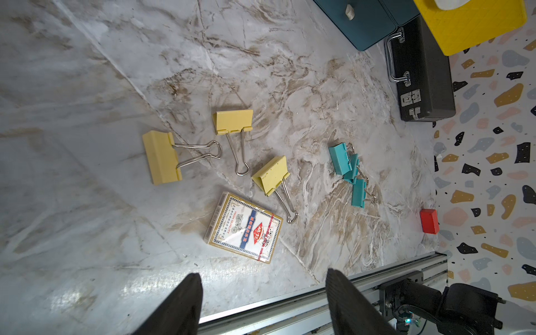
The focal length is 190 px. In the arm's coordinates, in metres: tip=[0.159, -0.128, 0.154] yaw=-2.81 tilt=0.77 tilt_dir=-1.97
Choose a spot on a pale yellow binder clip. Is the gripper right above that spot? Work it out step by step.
Pale yellow binder clip: pixel (159, 142)
Spot straight below the gripper: (195, 230)
Error right in the image ≈ -0.042 m
Error up in the image ≈ 0.088 m
Image right, in the arm's axes = (cos(yaw), sin(yaw)) = (cos(-2.81), sin(-2.81)) = (-0.946, -0.326)
Image up, in the arm's axes = (-sin(yaw), cos(yaw)) = (0.326, -0.946)
Move = error right × image right + error up × image up = -0.042 × (-0.946, -0.326) + 0.088 × (0.326, -0.946) = (0.068, -0.070) m
Target = tip + move = (0.159, -0.128) + (0.068, -0.070) = (0.227, -0.198) m
Distance to move = √(0.068² + (-0.070)²) = 0.098 m
Lined up (within 0.02 m)? 0.098 ≥ 0.02, so no
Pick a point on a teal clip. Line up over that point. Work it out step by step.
Teal clip: pixel (337, 151)
Spot straight below the gripper: (195, 230)
Error right in the image ≈ 0.229 m
Error up in the image ≈ 0.104 m
Image right, in the arm's axes = (cos(yaw), sin(yaw)) = (cos(-2.81), sin(-2.81)) = (-0.946, -0.326)
Image up, in the arm's axes = (-sin(yaw), cos(yaw)) = (0.326, -0.946)
Move = error right × image right + error up × image up = 0.229 × (-0.946, -0.326) + 0.104 × (0.326, -0.946) = (-0.183, -0.173) m
Target = tip + move = (0.159, -0.128) + (-0.183, -0.173) = (-0.024, -0.301) m
Distance to move = √((-0.183)² + (-0.173)²) = 0.252 m
Lined up already (within 0.02 m)? 0.252 ≥ 0.02, so no
